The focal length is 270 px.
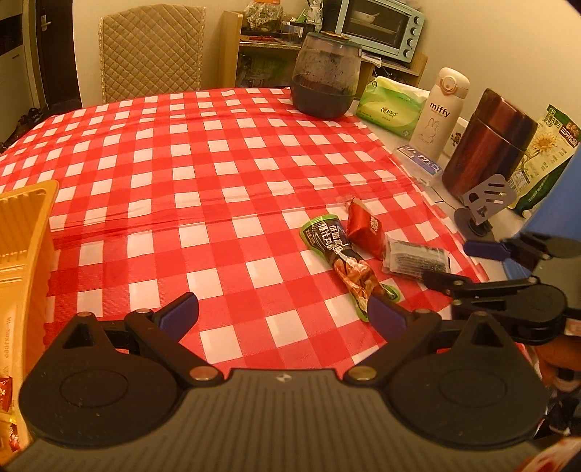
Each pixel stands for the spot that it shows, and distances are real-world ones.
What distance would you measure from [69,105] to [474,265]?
3.328 metres

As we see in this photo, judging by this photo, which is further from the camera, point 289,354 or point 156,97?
point 156,97

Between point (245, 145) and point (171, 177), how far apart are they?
0.125 meters

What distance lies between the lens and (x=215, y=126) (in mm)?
406

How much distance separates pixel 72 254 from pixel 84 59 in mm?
1269

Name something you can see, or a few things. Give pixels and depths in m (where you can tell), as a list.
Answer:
- white flask (438, 113): 0.388 m
- sunflower-printed bag (545, 153)
- red-and-white checked tablecloth (218, 153): 0.361 m
- orange plastic tray (25, 232)
- green tissue pack (390, 105): 0.500 m
- long green snack wrapper (345, 265): 0.241 m

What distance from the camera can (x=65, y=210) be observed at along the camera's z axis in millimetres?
247

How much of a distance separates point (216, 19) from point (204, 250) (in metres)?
1.224

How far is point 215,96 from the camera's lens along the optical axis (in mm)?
500

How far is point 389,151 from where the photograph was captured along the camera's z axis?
0.421 meters

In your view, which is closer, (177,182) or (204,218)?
(204,218)

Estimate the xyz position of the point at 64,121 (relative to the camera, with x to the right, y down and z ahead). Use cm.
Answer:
(-44.5, -22.0, 38.5)

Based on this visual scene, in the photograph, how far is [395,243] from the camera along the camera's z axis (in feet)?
0.896

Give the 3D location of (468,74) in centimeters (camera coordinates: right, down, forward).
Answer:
(78.3, -65.0, 79.6)

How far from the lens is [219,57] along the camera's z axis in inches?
41.94

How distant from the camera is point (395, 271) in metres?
0.256

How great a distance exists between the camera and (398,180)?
0.375 metres

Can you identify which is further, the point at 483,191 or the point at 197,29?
the point at 197,29
